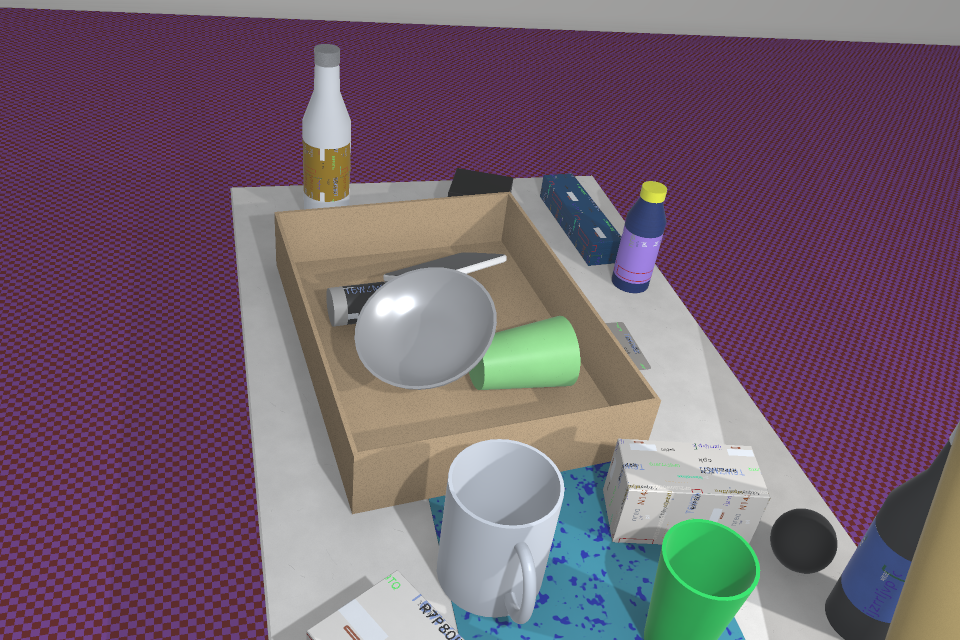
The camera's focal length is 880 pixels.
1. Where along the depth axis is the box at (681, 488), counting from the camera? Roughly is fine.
76 centimeters
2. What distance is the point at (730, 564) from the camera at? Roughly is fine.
68 centimeters
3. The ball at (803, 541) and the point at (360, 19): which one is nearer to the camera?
the ball at (803, 541)
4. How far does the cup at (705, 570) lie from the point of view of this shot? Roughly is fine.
70 centimeters
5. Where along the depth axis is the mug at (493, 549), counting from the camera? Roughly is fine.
67 centimeters
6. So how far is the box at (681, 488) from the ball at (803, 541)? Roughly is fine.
12 centimeters
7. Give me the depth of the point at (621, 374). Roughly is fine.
90 centimeters
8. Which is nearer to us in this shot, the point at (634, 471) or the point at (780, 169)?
the point at (634, 471)
